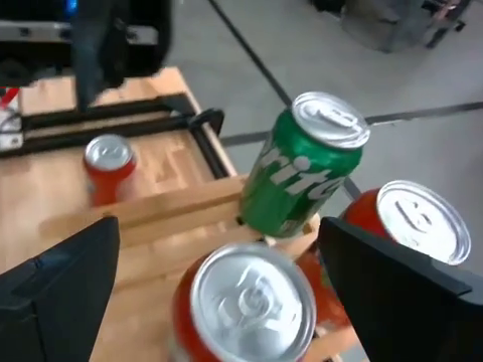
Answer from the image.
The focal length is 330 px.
Question: A horizontal scan of the image sees the green can at pixel column 310, row 156 before the red-and-white can at pixel column 109, row 157. At which edge, left or right, does the scan finish?
Answer: left

Question: Starting at the green can at pixel column 310, row 156 and applying the offset to the red-and-white can at pixel column 109, row 157 twice, on which side of the red-and-white can at pixel column 109, row 157 do you land, right or left?
Answer: left

